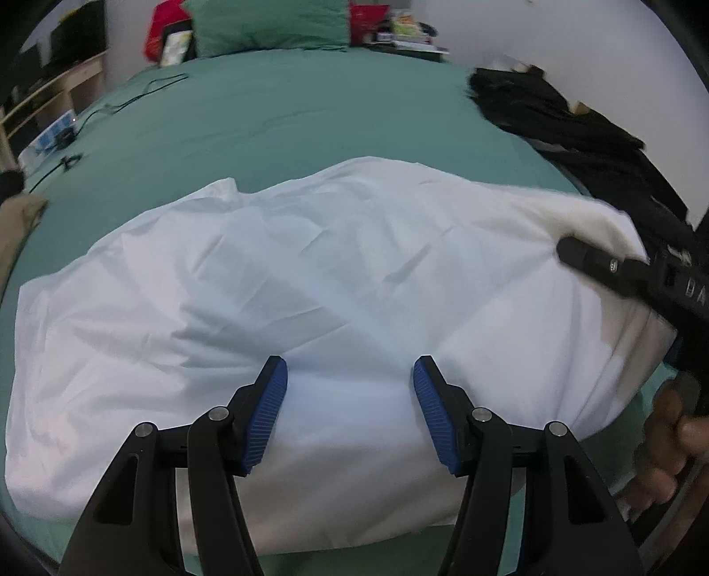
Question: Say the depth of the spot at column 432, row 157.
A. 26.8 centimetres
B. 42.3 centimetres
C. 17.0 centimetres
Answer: A. 26.8 centimetres

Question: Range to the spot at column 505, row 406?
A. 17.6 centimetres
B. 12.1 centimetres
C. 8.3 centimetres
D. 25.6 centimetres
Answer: B. 12.1 centimetres

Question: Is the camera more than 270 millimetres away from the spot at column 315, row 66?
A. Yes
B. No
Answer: A. Yes

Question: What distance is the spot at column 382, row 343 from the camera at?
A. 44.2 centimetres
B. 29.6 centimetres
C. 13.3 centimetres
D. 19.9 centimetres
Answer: C. 13.3 centimetres

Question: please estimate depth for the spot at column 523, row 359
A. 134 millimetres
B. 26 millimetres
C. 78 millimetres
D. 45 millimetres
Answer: A. 134 millimetres

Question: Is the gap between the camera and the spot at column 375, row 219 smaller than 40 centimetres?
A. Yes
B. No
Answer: A. Yes

